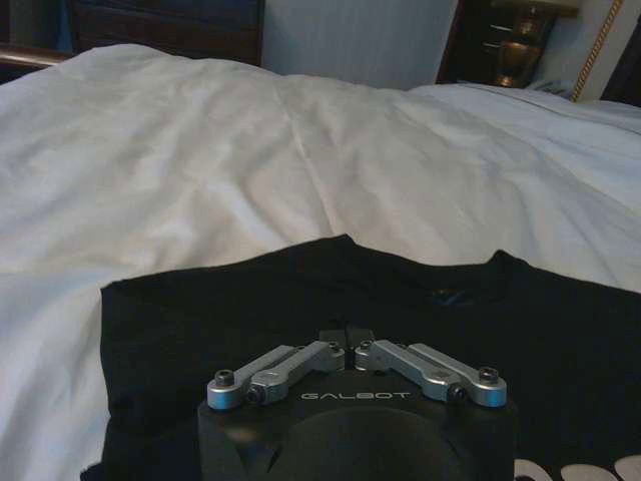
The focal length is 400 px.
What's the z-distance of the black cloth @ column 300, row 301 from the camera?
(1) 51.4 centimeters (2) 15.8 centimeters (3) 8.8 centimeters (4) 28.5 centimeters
(4)
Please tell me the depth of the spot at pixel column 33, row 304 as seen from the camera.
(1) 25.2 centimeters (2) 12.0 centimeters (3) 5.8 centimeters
(1)
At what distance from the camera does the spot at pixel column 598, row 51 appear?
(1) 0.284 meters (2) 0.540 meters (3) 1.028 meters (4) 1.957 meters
(4)
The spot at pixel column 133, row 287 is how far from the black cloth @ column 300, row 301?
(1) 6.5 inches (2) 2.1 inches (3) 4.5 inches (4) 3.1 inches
(3)
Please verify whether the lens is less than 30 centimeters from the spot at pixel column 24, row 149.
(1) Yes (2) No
(2)
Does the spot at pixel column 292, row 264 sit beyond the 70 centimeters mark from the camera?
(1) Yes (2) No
(2)
